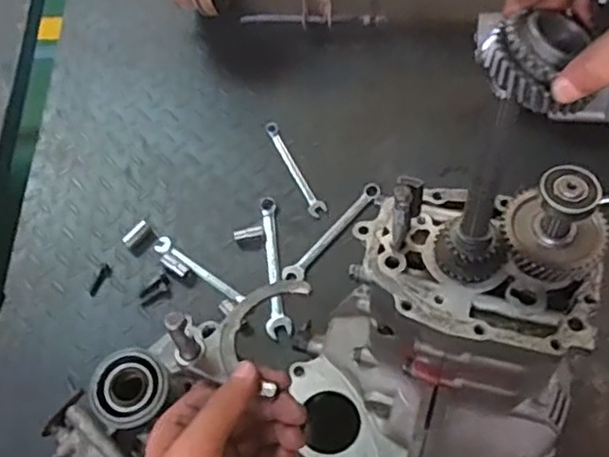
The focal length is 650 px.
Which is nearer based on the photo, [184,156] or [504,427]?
[504,427]

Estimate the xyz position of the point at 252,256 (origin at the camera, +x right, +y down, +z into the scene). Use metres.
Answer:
(-0.068, 0.036, 0.848)

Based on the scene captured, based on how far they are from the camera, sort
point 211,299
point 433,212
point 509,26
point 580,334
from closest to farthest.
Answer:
point 509,26
point 580,334
point 433,212
point 211,299

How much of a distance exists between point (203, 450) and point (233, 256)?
1.732ft

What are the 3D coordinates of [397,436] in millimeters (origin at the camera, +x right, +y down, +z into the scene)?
(89, 199, 623)

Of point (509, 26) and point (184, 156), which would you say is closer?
point (509, 26)

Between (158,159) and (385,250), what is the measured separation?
504 millimetres

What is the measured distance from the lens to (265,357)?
0.787m

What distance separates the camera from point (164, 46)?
100.7cm

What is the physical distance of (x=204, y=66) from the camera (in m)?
0.982

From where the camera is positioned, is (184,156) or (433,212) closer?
(433,212)

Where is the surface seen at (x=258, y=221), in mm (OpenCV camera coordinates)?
(-60, -9, 861)

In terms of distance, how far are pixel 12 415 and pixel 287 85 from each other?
56.4 centimetres

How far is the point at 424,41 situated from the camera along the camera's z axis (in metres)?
0.958

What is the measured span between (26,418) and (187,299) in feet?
0.757

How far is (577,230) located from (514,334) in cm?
8.8

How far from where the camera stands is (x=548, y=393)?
0.608 meters

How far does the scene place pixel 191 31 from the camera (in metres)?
1.010

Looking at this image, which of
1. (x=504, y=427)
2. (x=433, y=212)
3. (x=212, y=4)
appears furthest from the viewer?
(x=212, y=4)

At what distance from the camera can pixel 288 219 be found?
0.865 metres

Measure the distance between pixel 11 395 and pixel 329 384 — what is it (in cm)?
39.4

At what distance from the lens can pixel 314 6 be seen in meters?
0.985

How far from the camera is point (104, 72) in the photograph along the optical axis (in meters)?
0.998
